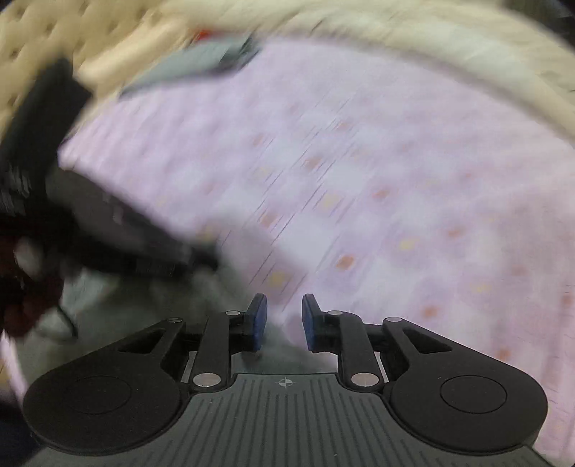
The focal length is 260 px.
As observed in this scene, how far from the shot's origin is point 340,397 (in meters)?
0.05

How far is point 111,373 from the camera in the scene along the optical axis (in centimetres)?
5.3

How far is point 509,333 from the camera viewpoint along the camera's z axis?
140mm

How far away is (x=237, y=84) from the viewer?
1.261ft

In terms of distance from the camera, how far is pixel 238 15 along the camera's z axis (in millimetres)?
552

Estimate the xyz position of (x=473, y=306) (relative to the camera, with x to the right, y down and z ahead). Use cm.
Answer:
(13.6, 4.7, 15.7)

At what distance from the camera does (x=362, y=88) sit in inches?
13.27

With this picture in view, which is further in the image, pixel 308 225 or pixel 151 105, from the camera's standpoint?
pixel 151 105

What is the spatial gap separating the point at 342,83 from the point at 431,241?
0.948 feet

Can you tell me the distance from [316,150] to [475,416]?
0.854 feet

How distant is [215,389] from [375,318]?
0.443ft

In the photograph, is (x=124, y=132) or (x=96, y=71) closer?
(x=124, y=132)

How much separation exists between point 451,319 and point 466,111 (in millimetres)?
315

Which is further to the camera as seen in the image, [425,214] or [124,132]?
[124,132]

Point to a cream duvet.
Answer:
[449, 54]

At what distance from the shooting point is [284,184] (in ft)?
0.79

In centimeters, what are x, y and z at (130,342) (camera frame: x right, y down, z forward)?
(-4.7, 3.1, 6.9)

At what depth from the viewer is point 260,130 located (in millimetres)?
295
